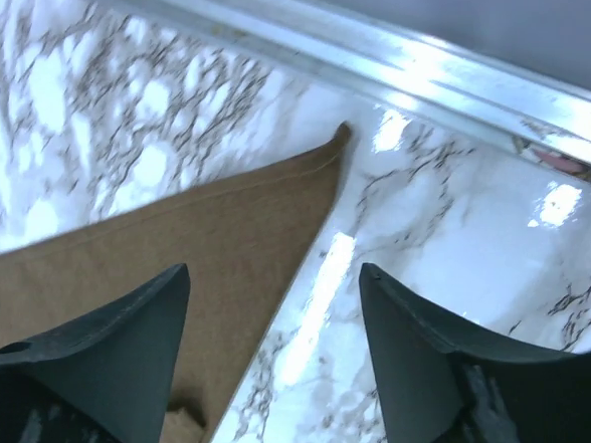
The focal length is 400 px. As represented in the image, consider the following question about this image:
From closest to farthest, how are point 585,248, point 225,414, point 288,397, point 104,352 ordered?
point 104,352, point 585,248, point 288,397, point 225,414

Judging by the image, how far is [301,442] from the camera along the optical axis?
0.875 ft

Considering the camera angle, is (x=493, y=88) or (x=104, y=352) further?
(x=493, y=88)

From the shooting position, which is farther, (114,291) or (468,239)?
(114,291)

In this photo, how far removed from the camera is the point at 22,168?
0.311 meters

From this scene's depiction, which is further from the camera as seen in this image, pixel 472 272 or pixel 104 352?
pixel 472 272

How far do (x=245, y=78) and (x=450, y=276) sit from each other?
158 mm

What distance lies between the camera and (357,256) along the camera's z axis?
0.225 meters

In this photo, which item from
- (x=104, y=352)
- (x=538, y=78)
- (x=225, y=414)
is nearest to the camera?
(x=104, y=352)

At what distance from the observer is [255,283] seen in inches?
9.64

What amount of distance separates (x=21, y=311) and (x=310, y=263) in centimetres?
28.3

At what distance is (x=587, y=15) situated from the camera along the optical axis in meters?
0.209

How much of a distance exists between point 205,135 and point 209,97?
22 mm

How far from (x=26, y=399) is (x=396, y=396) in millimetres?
81

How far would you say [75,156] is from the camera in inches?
11.32

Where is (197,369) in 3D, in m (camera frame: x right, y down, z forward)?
(-0.070, 0.106, 0.280)

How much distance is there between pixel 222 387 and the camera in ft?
0.902

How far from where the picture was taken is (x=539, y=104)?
0.714 ft

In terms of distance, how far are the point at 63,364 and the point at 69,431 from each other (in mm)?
13

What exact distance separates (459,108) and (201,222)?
164 mm

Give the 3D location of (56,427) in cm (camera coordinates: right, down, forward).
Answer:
(-4.0, 3.5, 6.5)

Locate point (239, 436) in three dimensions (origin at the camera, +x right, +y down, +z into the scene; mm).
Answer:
(-41, 157, 286)

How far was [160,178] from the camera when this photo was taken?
0.264 meters
